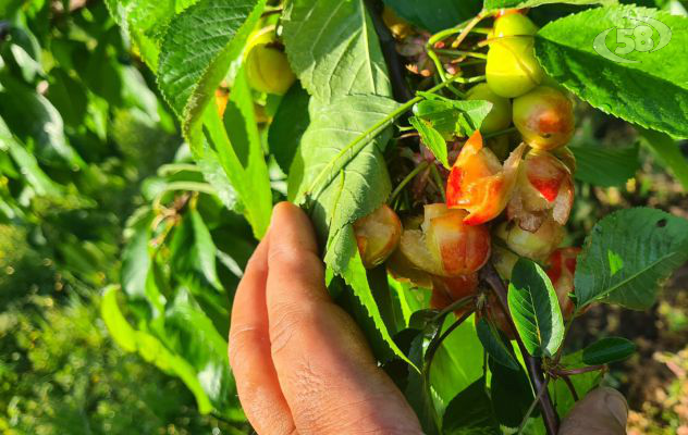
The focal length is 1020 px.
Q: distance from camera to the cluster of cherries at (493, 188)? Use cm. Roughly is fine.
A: 32 cm
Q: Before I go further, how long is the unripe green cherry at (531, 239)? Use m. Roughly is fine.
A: 0.02 m
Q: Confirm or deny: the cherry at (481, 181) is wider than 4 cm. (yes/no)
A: No
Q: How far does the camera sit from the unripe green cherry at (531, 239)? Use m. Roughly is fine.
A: 0.33 m
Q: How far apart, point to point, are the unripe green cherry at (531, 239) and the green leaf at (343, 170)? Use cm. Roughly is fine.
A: 7 cm
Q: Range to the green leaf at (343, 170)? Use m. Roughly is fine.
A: 0.35 m
